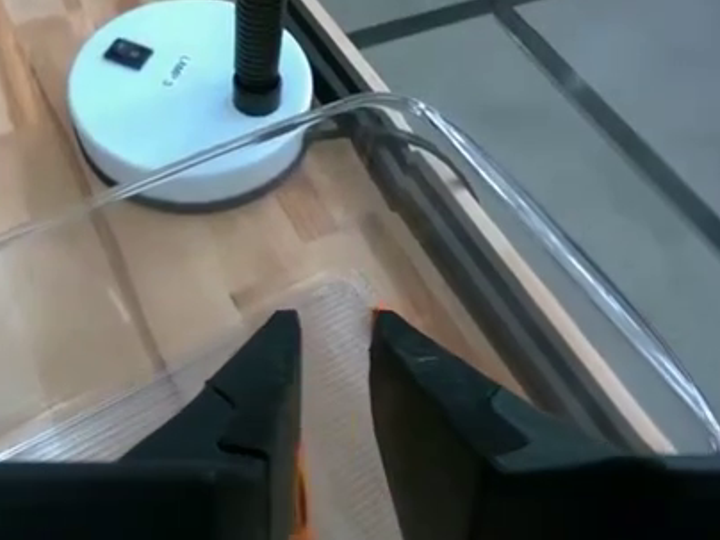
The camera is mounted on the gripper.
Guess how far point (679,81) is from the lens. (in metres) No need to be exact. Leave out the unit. 1.8
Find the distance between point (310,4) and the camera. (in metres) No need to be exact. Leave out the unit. 0.3
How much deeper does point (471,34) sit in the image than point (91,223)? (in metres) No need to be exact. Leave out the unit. 1.5
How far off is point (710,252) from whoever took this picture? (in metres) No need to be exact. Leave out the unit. 1.5
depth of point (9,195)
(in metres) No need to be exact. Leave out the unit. 0.3
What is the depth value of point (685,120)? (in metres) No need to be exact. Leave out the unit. 1.7
